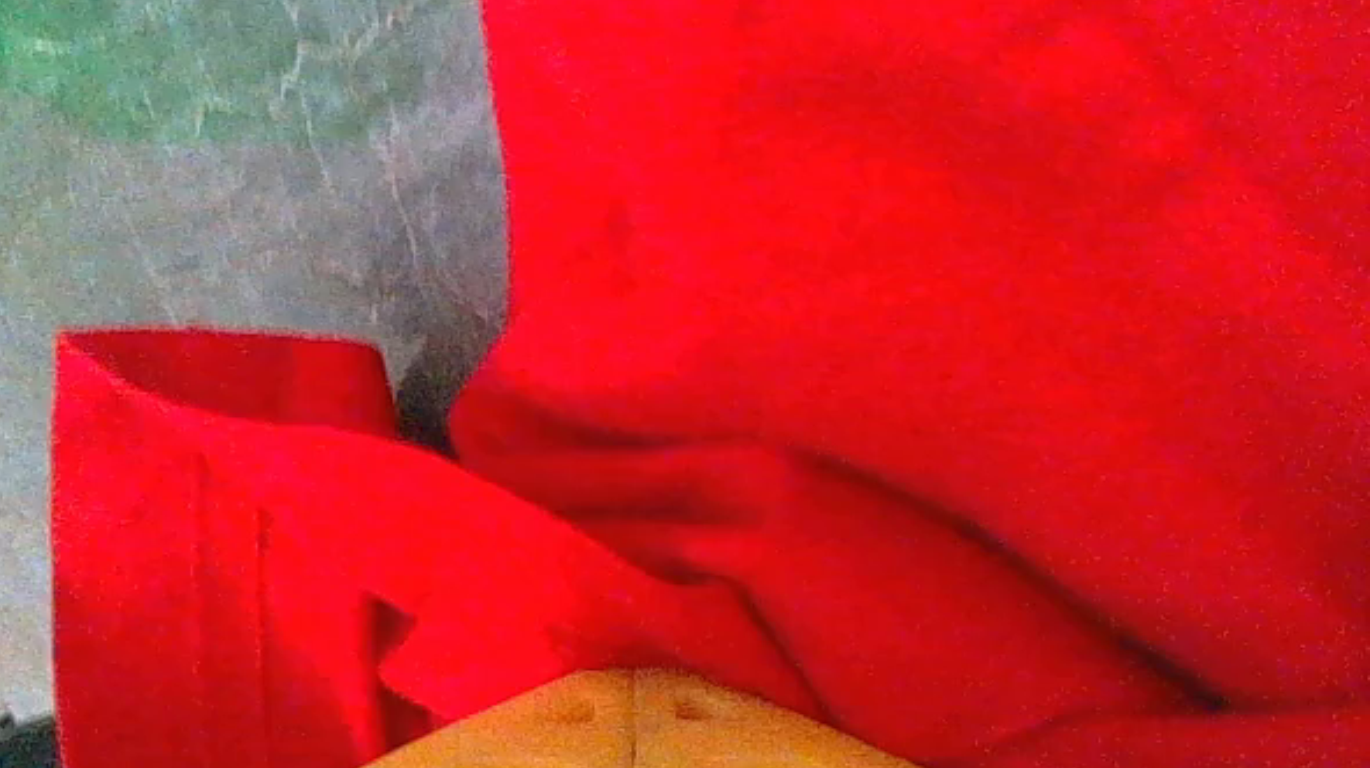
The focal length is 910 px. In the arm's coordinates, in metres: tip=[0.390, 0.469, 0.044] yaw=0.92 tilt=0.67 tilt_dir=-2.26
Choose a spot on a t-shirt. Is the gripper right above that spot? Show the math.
T-shirt: pixel (932, 163)
Where the gripper would land: (731, 617)
Offset right in the picture ~ 0.020 m
Offset up in the picture ~ 0.057 m
Picture right, in the arm's axes = (cos(yaw), sin(yaw)) = (cos(0.92), sin(0.92)) = (0.606, 0.796)
Picture up, in the arm's axes = (-sin(yaw), cos(yaw)) = (-0.796, 0.606)
Move = offset right * picture right + offset up * picture up = 0.020 * (0.606, 0.796) + 0.057 * (-0.796, 0.606) = (-0.033, 0.050) m
New position = tip + move = (0.390, 0.469) + (-0.033, 0.050) = (0.357, 0.519) m
Length of the move = sqrt((-0.033)**2 + 0.050**2) = 0.060 m
Lined up (within 0.02 m)? 0.060 >= 0.02, so no
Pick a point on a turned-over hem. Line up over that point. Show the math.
Turned-over hem: pixel (186, 511)
Where the gripper would land: (731, 617)
Offset right in the picture ~ -0.055 m
Offset up in the picture ~ 0.010 m
Picture right, in the arm's axes = (cos(yaw), sin(yaw)) = (cos(0.92), sin(0.92)) = (0.606, 0.796)
Picture up, in the arm's axes = (-sin(yaw), cos(yaw)) = (-0.796, 0.606)
Move = offset right * picture right + offset up * picture up = -0.055 * (0.606, 0.796) + 0.010 * (-0.796, 0.606) = (-0.041, -0.038) m
New position = tip + move = (0.390, 0.469) + (-0.041, -0.038) = (0.349, 0.431) m
Length of the move = sqrt((-0.041)**2 + (-0.038)**2) = 0.056 m
Already lined up (within 0.02 m)? 0.056 >= 0.02, so no
